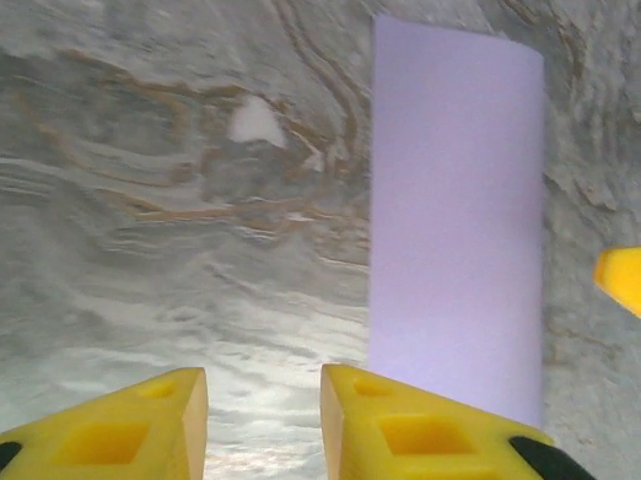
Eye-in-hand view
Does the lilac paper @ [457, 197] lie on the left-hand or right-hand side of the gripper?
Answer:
Right
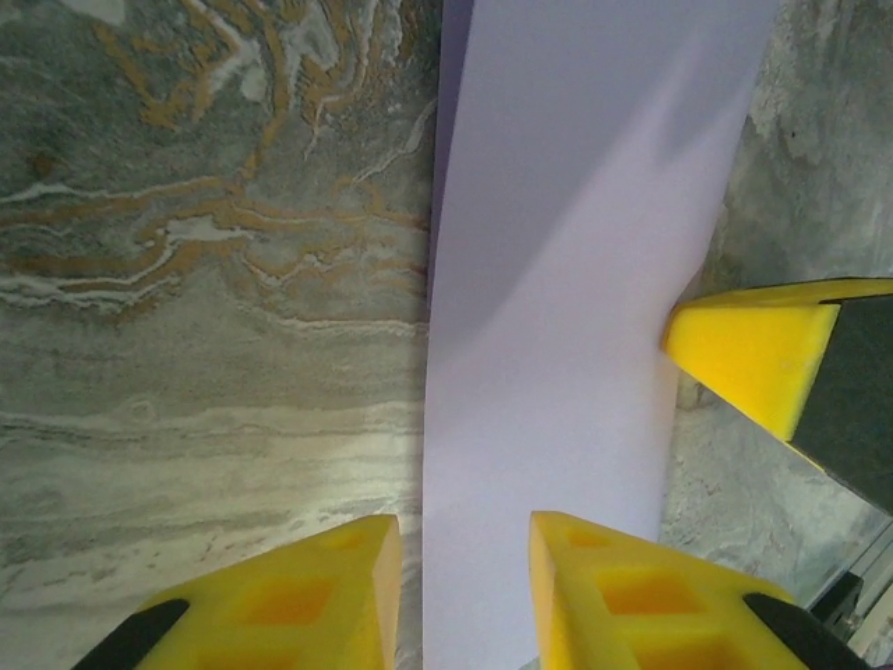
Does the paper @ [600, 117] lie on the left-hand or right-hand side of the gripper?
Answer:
Right
